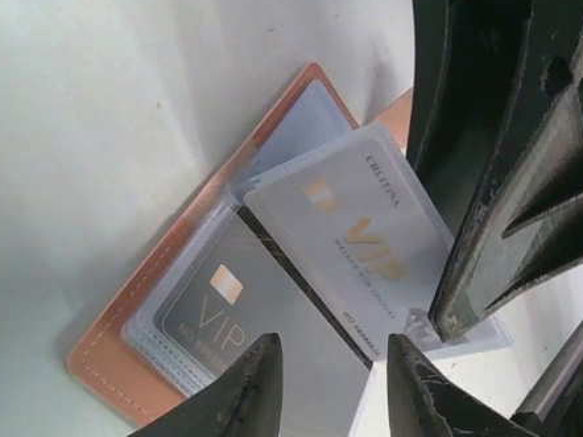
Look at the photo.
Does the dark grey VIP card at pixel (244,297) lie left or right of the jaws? Left
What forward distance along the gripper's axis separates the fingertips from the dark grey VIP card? 1.2 inches
